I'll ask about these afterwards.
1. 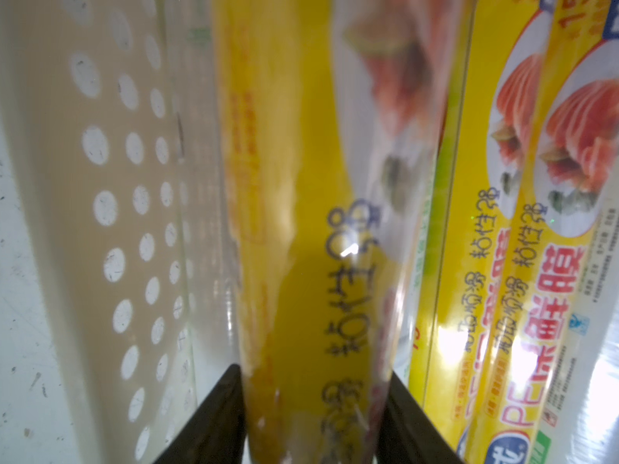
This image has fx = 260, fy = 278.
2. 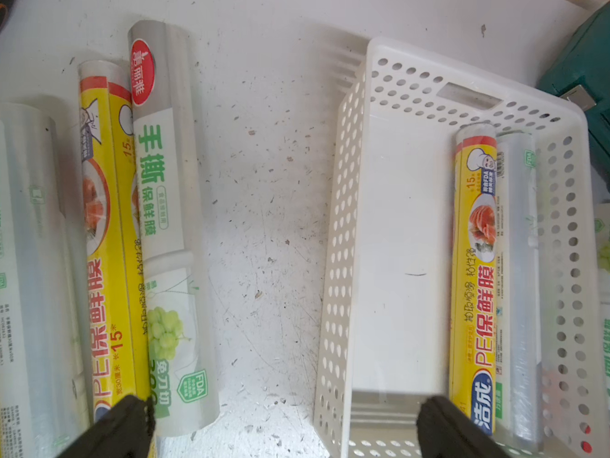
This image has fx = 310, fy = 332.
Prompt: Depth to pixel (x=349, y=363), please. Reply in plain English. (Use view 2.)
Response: 22 cm or so.

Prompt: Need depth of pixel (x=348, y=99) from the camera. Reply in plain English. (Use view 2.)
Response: Its depth is about 32 cm.

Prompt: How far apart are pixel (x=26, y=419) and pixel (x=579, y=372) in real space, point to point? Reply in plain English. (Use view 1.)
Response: Around 32 cm, point to point.

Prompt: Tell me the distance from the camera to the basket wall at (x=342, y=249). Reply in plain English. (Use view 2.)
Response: Roughly 27 cm from the viewpoint.

